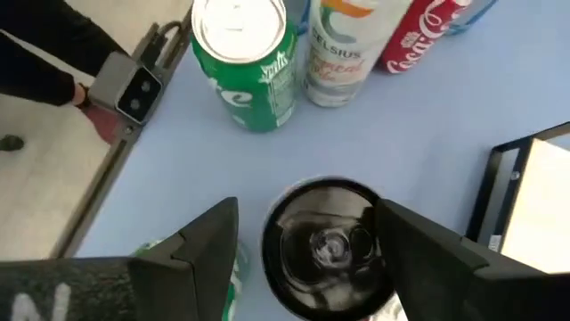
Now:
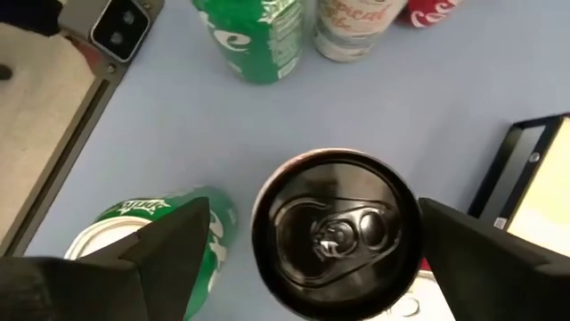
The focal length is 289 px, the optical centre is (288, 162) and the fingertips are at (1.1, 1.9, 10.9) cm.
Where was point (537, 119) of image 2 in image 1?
[511, 142]
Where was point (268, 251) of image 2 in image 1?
[275, 262]
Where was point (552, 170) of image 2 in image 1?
[532, 186]
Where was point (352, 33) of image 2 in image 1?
[337, 83]
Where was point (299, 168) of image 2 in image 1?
[298, 192]
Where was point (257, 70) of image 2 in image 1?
[259, 121]
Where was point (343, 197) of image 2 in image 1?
[335, 214]
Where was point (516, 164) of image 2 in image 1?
[501, 183]
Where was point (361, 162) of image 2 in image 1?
[348, 186]
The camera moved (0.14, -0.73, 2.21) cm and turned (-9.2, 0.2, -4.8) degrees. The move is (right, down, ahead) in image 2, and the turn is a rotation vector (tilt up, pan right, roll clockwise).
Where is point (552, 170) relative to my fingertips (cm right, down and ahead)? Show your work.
Match in image 1: (532, 186)
Lens distortion: small
Corrected for the turn = (532, 186) rotated by (9.2, -0.2, 4.8) degrees = (528, 160)
Parallax in x = 528 - 552 = -24 px
Pixels from centre = 528 - 288 = 240 px
Depth = (focal length · move right - pixels from centre · move ahead) / parallax = (289 · 0.14 - 240 · 2.21) / (-24) = (40.46 - 530.4) / (-24) = -489.94 / (-24) = 20.4 cm
Right of the camera ≈ 18.9 cm
Down from the camera ≈ 0.6 cm
From the fingertips = (right, down, depth) - fingertips = (18.9, 0.6, 20.4) - (1.1, 1.9, 10.9) = (17.8, -1.3, 9.5) cm
Between the fingers? no
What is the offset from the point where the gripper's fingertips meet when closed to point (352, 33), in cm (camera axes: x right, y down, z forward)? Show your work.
Match in image 1: (337, 83)
Lens distortion: small
Corrected for the turn = (337, 83) rotated by (9.2, -0.2, 4.8) degrees = (348, 35)
Parallax in x = 348 - 352 = -4 px, too small to triangulate
Depth by eye ≈ 19.0 cm
Right of the camera = (x - centre x) · depth / focal length = (352 - 288) · 19.0 / 289 = 4.2 cm
Down from the camera = (y - centre y) · depth / focal length = (33 - 162) · 19.0 / 289 = -8.5 cm
From the fingertips = (right, down, depth) - fingertips = (4.2, -8.5, 19.0) - (1.1, 1.9, 10.9) = (3.1, -10.4, 8.1) cm
Between the fingers? no
